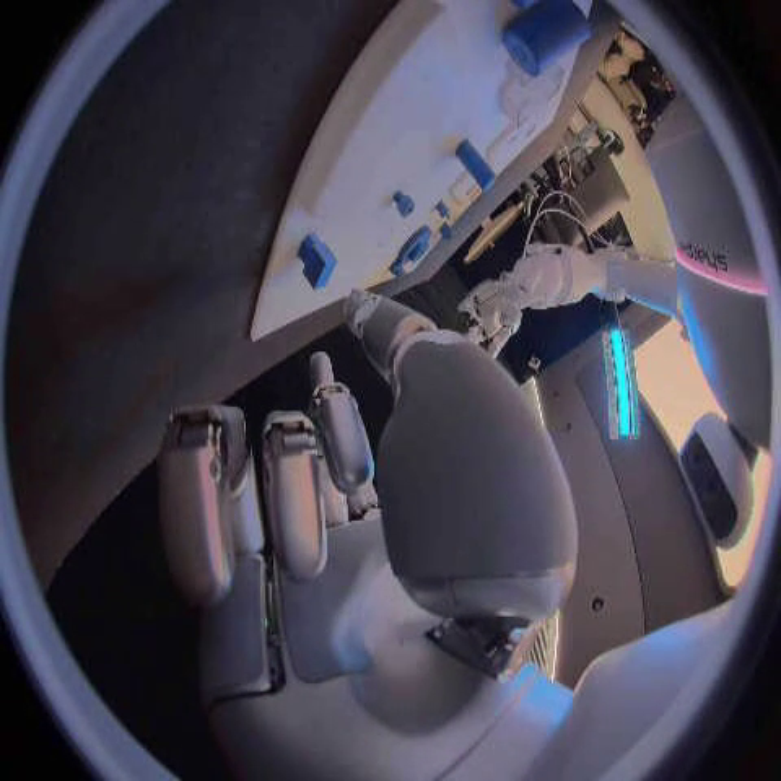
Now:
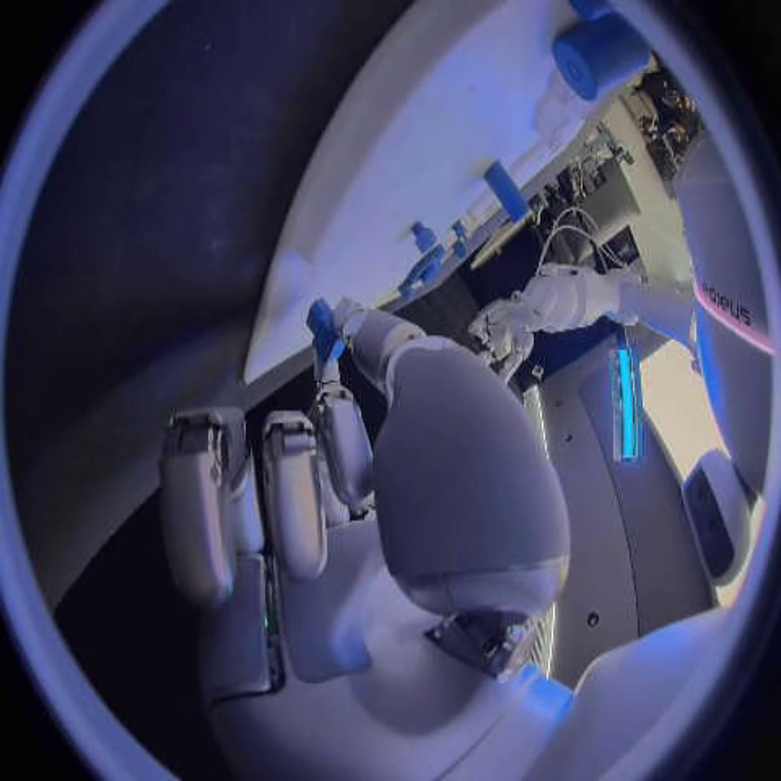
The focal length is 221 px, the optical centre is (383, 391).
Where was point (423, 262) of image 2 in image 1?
[411, 241]
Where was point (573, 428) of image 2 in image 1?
[572, 418]
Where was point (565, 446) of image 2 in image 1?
[565, 436]
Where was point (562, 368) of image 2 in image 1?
[558, 359]
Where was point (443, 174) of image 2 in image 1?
[415, 150]
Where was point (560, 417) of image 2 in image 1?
[559, 408]
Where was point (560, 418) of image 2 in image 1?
[559, 409]
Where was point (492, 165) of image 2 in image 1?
[461, 142]
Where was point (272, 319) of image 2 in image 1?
[277, 274]
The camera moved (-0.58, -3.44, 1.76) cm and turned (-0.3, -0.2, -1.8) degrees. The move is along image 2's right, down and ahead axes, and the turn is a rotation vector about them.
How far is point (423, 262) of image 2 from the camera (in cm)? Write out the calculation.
Match in image 1: (411, 241)
Lens distortion: too large to triangulate
Depth: about 25.5 cm
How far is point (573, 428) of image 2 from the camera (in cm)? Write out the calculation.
Match in image 1: (572, 418)
Lens distortion: too large to triangulate
Depth: about 158.0 cm
